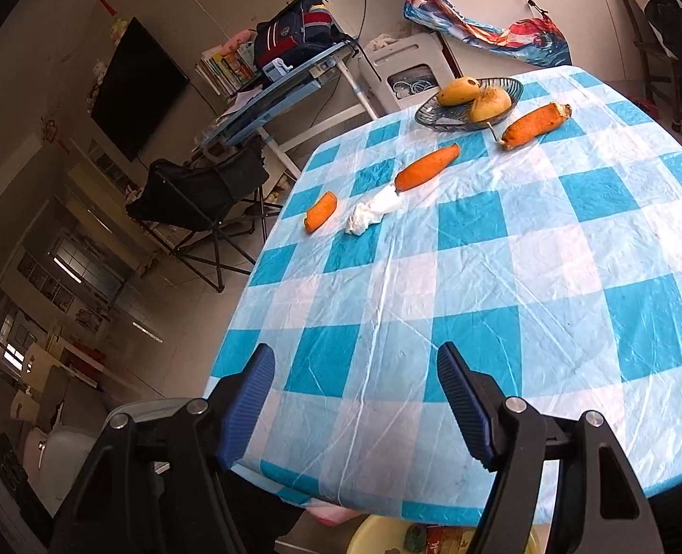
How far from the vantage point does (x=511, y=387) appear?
0.384ft

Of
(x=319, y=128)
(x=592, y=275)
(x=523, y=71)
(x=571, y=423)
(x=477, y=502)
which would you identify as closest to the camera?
(x=571, y=423)

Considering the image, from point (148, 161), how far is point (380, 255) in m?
2.65

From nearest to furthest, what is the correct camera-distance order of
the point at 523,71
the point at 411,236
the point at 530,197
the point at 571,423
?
the point at 571,423
the point at 530,197
the point at 411,236
the point at 523,71

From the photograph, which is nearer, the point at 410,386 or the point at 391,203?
the point at 410,386

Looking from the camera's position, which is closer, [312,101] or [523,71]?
[523,71]

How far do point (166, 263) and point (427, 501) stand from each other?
124.34 inches

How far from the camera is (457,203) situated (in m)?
0.22

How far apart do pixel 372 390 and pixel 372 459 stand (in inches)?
1.65

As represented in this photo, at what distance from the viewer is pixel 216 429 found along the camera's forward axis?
0.07 metres

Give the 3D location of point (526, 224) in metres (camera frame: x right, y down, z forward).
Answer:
(0.127, -0.036, 0.167)

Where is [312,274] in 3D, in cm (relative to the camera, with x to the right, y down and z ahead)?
(-2.7, -0.2, 26.9)

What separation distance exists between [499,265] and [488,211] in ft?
0.18

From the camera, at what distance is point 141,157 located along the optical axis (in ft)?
6.43

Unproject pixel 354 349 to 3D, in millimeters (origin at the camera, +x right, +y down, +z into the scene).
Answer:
(9, 49, 190)

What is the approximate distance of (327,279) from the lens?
0.25m

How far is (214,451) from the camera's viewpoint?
6.0 cm

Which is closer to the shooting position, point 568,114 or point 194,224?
point 568,114

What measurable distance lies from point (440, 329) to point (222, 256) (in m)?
1.61

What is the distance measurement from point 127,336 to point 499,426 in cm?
316.6

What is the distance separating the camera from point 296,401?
187mm

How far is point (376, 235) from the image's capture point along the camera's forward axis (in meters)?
0.25

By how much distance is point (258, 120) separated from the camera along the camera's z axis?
3.424ft
